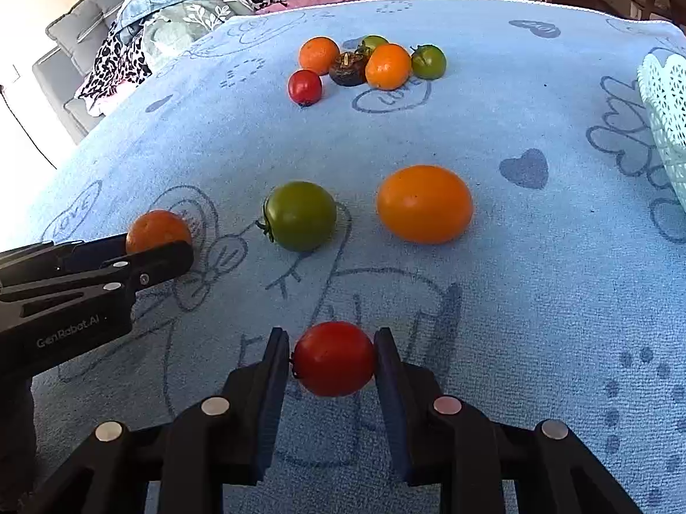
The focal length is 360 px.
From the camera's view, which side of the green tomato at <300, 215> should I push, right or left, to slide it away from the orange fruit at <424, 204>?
right
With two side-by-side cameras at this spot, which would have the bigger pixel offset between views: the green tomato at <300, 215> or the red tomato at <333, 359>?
the red tomato
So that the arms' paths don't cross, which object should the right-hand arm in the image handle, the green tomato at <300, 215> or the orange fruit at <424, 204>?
the orange fruit
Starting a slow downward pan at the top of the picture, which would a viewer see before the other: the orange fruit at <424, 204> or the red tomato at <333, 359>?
the orange fruit
